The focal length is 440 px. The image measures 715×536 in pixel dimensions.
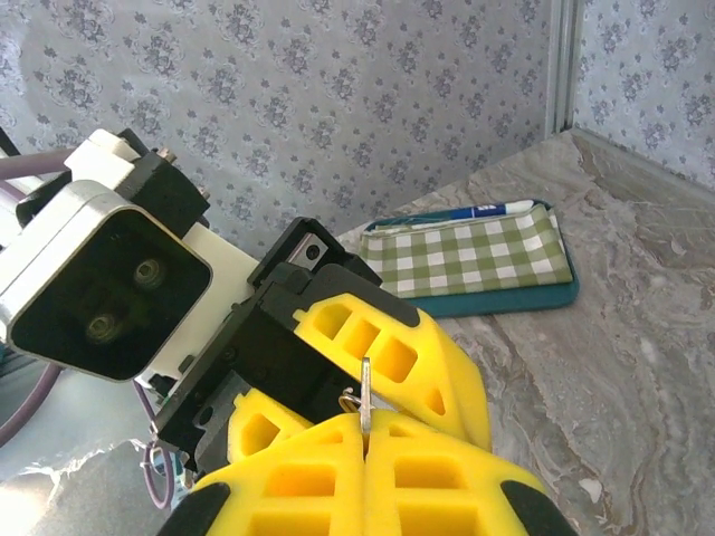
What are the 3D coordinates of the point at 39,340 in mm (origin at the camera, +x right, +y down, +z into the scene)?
(-75, 17, 102)

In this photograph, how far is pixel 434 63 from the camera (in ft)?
2.380

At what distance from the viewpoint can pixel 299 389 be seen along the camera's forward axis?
165 mm

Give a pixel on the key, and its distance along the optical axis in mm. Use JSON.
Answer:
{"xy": [365, 385], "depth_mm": 87}

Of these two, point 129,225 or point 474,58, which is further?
point 474,58

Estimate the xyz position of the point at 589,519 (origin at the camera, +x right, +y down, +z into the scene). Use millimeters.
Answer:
(214, 234, 401)

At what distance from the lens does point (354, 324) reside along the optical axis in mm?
127

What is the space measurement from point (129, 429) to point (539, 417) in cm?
53.7

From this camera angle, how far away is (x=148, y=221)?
0.112 meters

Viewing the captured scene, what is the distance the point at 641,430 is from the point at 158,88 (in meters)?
0.719

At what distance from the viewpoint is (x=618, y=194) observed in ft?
2.249

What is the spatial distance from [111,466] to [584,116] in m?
0.979

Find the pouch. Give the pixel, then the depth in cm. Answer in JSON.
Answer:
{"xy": [480, 257], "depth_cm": 65.3}

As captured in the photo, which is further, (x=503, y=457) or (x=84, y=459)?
(x=84, y=459)

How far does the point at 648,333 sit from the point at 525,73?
528mm

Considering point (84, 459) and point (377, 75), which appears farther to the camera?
point (377, 75)

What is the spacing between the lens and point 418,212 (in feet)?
2.562

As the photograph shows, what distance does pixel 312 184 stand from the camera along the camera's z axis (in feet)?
2.543

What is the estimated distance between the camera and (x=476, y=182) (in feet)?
2.617
